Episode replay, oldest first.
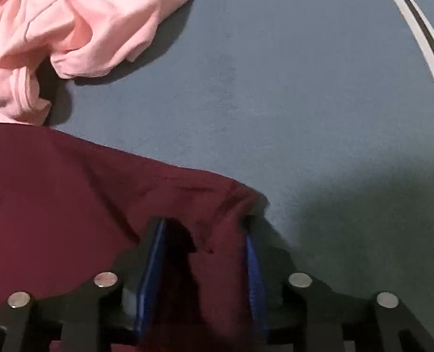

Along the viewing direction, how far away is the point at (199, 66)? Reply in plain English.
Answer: About 5.4 in from the camera.
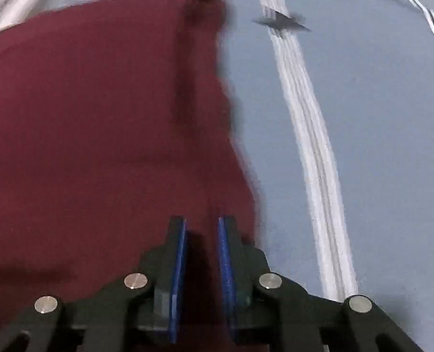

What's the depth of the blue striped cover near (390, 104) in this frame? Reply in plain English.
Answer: About 6.7 in.
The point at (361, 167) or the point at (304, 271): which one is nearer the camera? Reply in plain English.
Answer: That would be the point at (304, 271).
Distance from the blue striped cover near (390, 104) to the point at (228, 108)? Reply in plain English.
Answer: It's about 4.4 in.
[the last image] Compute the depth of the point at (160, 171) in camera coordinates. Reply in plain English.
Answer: Somewhere near 6.2 in.
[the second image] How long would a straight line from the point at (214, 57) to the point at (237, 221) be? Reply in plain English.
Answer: That's roughly 4.5 in.
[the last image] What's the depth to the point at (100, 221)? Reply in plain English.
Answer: Roughly 5.7 in.
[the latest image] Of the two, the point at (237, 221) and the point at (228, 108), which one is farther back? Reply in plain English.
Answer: The farther one is the point at (228, 108).
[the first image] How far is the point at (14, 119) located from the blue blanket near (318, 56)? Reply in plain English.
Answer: I get 6.8 in.
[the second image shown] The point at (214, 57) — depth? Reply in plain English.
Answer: 7.6 in.
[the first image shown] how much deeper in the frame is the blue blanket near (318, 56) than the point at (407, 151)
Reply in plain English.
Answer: The blue blanket near (318, 56) is farther by 0.9 in.
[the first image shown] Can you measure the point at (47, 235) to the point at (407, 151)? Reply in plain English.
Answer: Roughly 6.5 in.
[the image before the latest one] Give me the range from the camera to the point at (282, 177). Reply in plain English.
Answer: That's 4.4 in.
